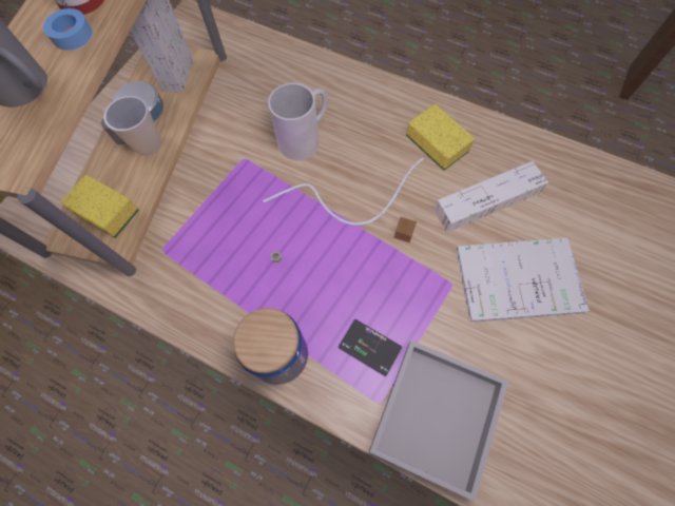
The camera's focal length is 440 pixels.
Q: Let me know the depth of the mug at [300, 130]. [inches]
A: 28.5 inches
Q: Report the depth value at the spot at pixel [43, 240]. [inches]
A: 29.6 inches
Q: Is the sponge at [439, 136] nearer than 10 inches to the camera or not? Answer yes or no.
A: No
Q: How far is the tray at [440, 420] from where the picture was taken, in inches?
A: 24.7 inches
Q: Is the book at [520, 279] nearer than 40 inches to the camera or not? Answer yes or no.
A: Yes
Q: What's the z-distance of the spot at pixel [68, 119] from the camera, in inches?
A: 20.9 inches
